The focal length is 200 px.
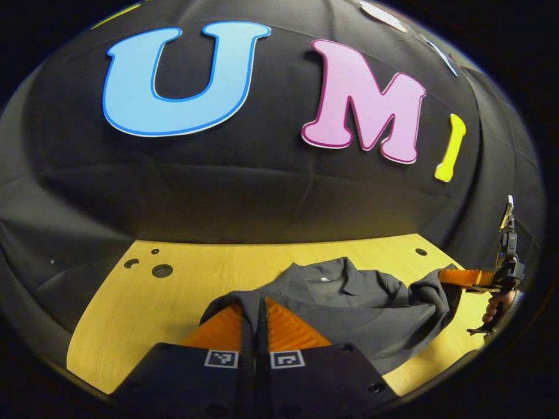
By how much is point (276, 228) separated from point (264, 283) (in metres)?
0.161

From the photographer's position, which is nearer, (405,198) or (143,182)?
(143,182)

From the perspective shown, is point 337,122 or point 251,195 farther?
point 251,195

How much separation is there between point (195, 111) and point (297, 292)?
1.429 ft

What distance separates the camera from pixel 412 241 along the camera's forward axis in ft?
2.042

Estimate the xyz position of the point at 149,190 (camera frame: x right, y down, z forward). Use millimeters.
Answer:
(-277, -50, 343)

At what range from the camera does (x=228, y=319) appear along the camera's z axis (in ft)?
0.333

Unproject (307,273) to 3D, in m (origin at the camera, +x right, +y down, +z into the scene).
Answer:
(0.070, 0.168, 0.425)

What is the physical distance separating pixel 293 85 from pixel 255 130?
122mm

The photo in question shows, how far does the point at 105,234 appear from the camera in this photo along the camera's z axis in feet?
1.174

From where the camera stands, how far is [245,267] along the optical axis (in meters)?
0.431

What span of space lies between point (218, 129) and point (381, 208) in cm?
48.3

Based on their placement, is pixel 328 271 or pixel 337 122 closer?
pixel 337 122

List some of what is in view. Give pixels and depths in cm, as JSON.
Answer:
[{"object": "worktop", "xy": [155, 307], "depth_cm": 25.9}]

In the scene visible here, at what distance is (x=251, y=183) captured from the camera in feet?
1.268

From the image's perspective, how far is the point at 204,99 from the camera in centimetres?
24.5

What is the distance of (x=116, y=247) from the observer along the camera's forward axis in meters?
0.380

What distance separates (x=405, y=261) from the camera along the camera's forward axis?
50.7 centimetres
